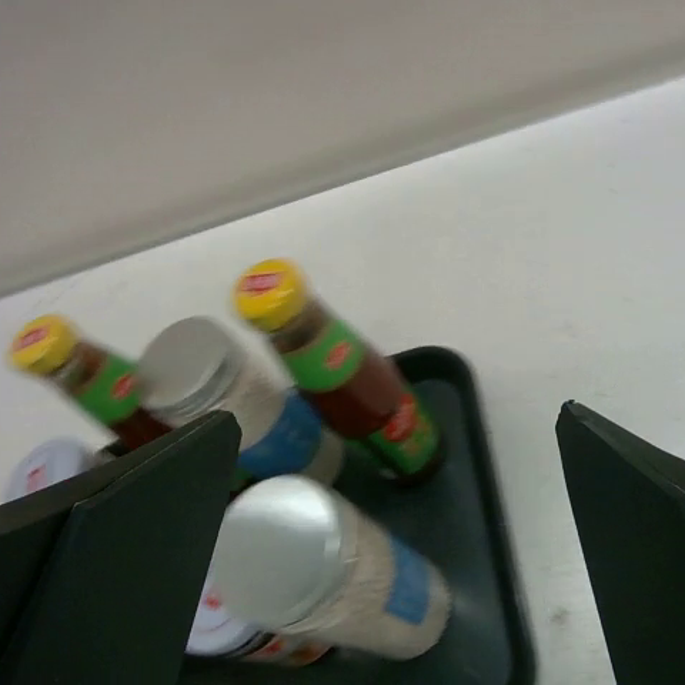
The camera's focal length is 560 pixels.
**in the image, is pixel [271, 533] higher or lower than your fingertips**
Lower.

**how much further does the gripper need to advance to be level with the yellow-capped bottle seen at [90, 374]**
About 10.2cm.

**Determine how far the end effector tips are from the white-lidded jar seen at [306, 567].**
About 9.6cm.

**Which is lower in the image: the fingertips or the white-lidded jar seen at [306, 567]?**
The white-lidded jar seen at [306, 567].

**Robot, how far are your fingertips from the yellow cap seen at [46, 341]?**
About 22.3cm.

